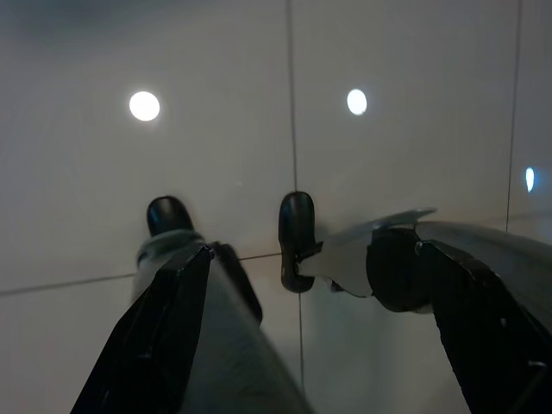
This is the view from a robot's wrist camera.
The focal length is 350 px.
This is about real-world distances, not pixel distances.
- distance the spot at [254, 233] to the spot at [90, 272]: 10.8 in
- the spot at [90, 272] z distance from camera: 21.8 in
- depth of the spot at [254, 233]: 25.2 in
- est. distance the spot at [531, 321] to the spot at [354, 291]: 14.9 in
- excess range of the spot at [270, 64] relative to the spot at [354, 291]: 6.8 in
